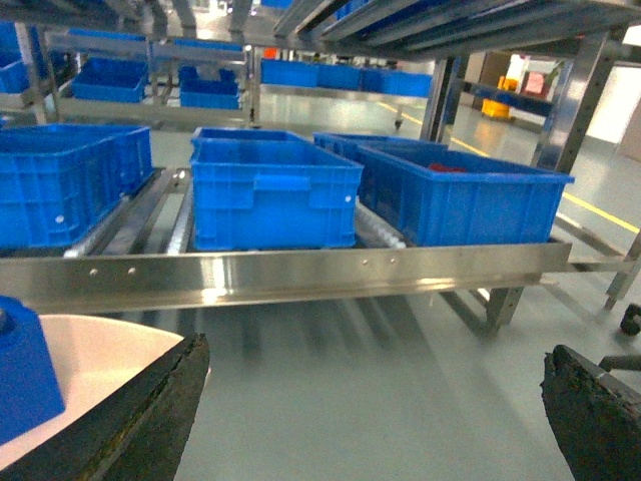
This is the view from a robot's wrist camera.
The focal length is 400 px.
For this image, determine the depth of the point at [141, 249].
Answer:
Roughly 84.7cm.
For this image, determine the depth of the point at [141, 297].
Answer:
Roughly 70.1cm.
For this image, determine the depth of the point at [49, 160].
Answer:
Roughly 67.2cm.
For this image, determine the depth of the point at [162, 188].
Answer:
Roughly 118.6cm.
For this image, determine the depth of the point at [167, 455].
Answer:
Roughly 8.7cm.
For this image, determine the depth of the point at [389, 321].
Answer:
Roughly 119.4cm.
